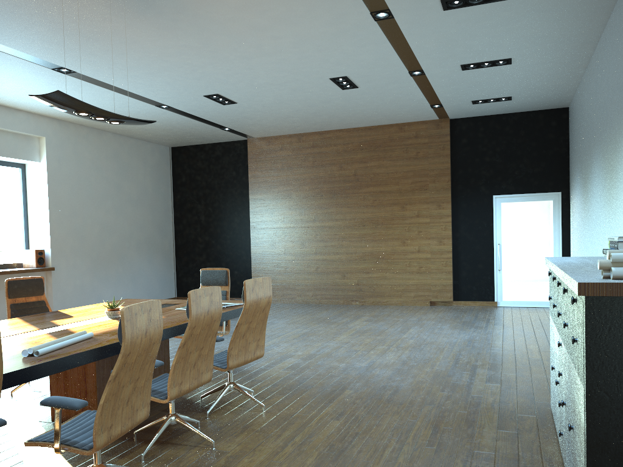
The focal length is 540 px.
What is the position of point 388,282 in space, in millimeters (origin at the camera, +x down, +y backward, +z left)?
(497, -11142, -1591)

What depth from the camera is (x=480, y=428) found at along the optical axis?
3.99m

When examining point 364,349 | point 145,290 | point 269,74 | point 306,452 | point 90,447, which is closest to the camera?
point 90,447

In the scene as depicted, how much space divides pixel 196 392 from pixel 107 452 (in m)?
1.44

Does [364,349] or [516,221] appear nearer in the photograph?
[364,349]

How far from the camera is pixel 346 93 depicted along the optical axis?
28.0 ft

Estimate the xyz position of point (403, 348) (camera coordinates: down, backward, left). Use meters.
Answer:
(1.15, -6.90, -1.18)

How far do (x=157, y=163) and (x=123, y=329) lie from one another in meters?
10.4

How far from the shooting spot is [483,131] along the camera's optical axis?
1045 cm

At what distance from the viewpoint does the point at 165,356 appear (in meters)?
5.09

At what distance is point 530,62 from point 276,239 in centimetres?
642

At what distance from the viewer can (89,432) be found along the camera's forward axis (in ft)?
9.68

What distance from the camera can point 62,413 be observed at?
4.38m

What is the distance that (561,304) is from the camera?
325 cm

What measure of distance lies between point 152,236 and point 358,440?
374 inches

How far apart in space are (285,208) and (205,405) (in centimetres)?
755

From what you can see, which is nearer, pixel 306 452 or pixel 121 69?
pixel 306 452

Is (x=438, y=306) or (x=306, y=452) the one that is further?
(x=438, y=306)

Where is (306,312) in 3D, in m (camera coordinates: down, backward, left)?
(1.05, -10.40, 0.09)

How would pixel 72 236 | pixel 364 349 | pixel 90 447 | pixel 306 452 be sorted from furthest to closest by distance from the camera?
pixel 72 236 > pixel 364 349 > pixel 306 452 > pixel 90 447

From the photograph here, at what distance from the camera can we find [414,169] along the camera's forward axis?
10.8 meters

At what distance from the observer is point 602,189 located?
6.43 m

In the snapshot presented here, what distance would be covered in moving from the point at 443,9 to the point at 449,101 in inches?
155
